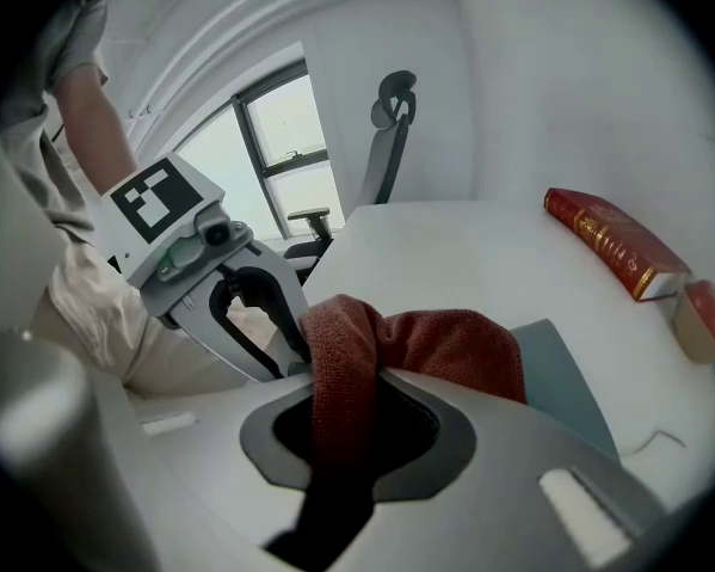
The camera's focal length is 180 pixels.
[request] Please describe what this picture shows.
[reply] A wide-angle view from a gripper shows a reddish-brown cloth at a white table, with a second gripper and a person on the left and an office chair near a window in the background.
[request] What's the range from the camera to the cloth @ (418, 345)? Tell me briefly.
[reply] Depth: 0.102 meters.
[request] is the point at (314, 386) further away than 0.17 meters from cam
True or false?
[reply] false
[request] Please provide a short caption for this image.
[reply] Gripper handling a cloth at a white table
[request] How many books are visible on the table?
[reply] There is one book on the table.
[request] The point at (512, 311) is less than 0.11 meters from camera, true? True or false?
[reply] false
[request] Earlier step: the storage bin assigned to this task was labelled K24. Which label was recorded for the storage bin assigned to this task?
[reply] The storage bin was labelled K24.
